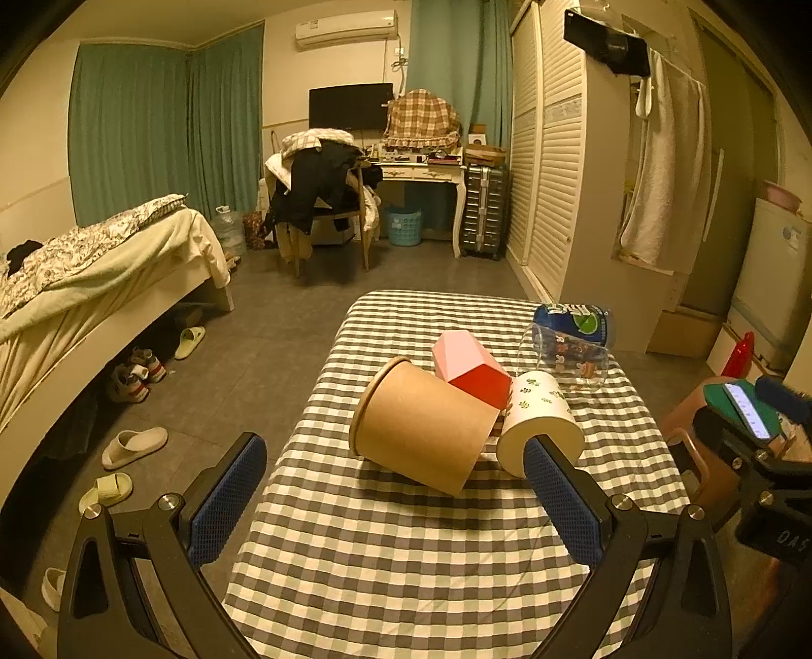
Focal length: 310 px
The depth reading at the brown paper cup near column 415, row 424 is 200 mm.
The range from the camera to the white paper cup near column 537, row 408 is 216 mm.
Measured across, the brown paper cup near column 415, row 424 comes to 87 mm.
